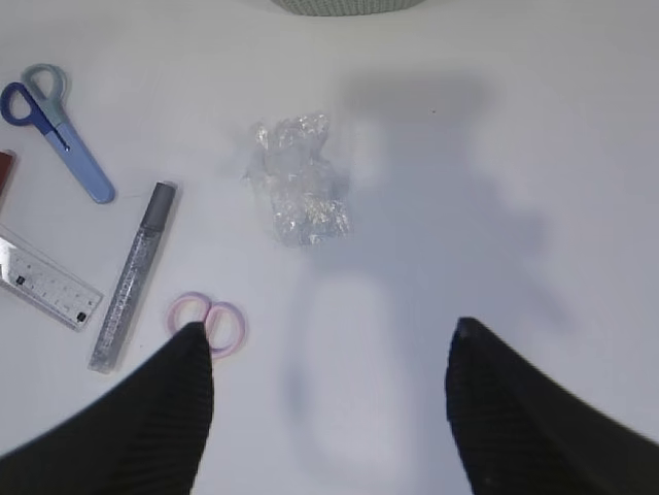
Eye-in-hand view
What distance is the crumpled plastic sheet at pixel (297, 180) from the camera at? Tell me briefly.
Roughly 34.6 centimetres.
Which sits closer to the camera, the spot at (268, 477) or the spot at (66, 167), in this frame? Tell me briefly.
The nearer one is the spot at (268, 477).
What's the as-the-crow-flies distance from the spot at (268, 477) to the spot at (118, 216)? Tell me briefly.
About 20.1 centimetres.
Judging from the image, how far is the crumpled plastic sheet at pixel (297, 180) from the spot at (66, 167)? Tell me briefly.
approx 17.0 centimetres
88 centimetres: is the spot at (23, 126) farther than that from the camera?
No.
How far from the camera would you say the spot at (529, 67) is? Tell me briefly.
Roughly 33.9 centimetres.
